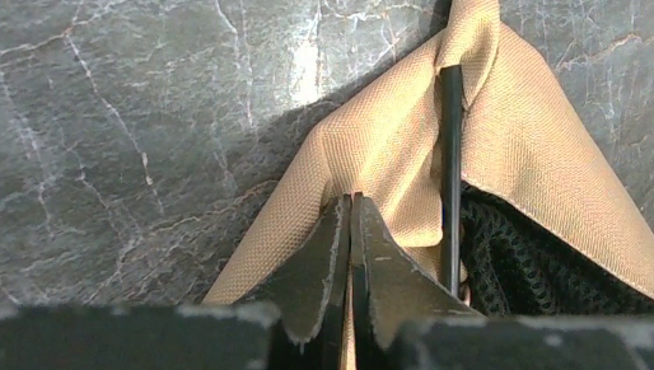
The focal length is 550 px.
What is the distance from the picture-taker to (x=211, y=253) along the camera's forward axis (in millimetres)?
136

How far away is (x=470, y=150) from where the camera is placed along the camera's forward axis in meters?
0.162

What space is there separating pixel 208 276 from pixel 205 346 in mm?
106

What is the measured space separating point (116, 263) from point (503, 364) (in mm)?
106

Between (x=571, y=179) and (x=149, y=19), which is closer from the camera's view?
(x=149, y=19)

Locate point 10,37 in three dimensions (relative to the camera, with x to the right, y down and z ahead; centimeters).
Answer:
(-5.5, -2.6, 9.7)

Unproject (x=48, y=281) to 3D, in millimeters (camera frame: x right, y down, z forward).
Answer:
(-56, 19, 115)

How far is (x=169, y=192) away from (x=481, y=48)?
0.310 ft

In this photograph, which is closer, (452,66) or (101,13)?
(101,13)

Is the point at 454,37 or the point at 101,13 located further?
the point at 454,37

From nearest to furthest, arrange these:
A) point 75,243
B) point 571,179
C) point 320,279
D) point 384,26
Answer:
point 320,279 < point 75,243 < point 384,26 < point 571,179

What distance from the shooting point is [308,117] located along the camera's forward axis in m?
0.140

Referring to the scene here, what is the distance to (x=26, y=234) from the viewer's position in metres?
0.109

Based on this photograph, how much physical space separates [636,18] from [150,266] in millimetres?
219

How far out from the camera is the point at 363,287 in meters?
0.088

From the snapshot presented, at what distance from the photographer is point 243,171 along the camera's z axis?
134 millimetres

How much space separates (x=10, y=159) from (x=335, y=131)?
0.231 feet

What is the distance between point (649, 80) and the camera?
0.250 metres

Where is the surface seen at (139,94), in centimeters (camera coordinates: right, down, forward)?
(-3.8, -1.9, 11.3)

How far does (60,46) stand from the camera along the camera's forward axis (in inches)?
4.00

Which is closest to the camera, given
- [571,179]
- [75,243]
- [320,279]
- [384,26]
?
[320,279]

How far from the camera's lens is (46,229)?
0.111 metres

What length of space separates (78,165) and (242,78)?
1.53 inches
